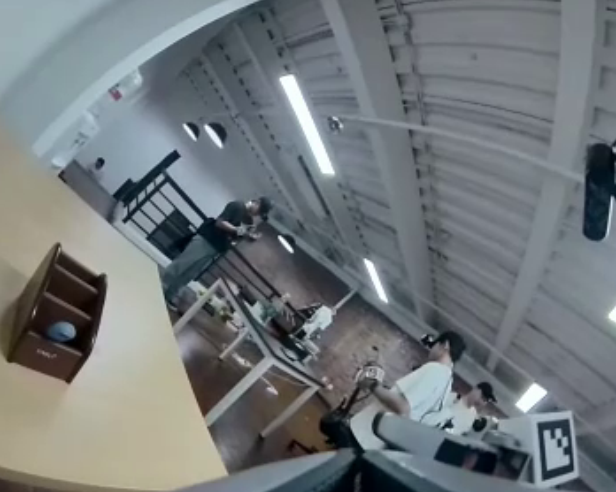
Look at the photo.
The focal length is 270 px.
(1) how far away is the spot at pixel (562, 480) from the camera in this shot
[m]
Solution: Around 0.10 metres
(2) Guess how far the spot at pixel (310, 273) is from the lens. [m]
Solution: Around 4.63 metres
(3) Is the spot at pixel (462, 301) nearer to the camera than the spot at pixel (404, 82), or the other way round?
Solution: The spot at pixel (404, 82)
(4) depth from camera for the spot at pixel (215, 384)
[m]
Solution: Around 2.10 metres
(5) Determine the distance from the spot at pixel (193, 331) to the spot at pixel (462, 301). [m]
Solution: Around 3.51 metres
